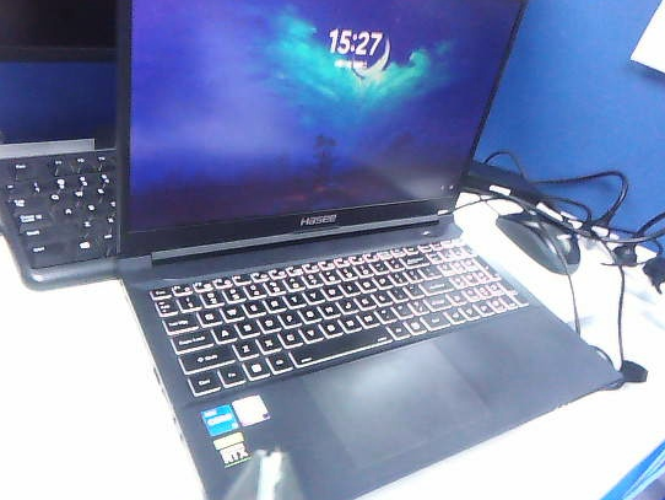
which one is more distant the spot at x=369, y=441 or the spot at x=423, y=219
Format: JSON
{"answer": "spot at x=423, y=219"}

which is nearer, the spot at x=595, y=197 or the spot at x=340, y=109
Format: JSON
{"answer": "spot at x=340, y=109"}

The spot at x=109, y=393: how much farther than the spot at x=122, y=489? [m] No need to be exact. Format: JSON
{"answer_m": 0.05}

